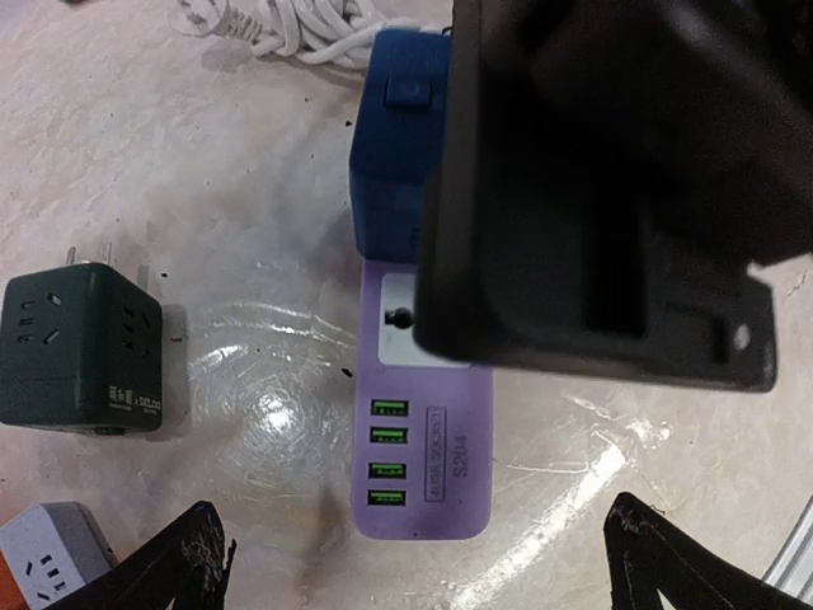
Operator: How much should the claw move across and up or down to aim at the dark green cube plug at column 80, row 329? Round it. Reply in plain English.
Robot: Aiming the tool tip at the dark green cube plug at column 80, row 329 without moving forward requires 11 cm left and 3 cm up.
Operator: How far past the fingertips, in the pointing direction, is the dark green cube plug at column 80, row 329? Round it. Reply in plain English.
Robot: The forward offset of the dark green cube plug at column 80, row 329 from the gripper's fingertips along the approach axis is 5 cm.
